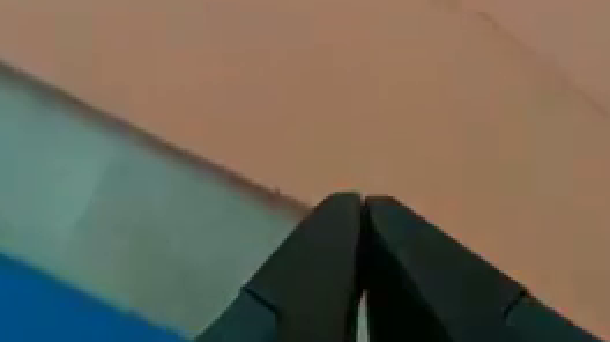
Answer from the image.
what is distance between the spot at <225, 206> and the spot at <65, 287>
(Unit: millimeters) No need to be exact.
32 mm
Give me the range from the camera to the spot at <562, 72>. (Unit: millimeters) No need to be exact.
181 mm
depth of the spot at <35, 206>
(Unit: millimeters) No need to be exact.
130 mm
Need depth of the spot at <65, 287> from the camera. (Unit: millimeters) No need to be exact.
129 mm
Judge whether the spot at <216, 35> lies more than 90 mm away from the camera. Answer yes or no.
yes
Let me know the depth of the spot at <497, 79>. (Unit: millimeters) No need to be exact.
173 mm
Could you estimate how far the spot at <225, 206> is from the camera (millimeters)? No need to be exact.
143 mm
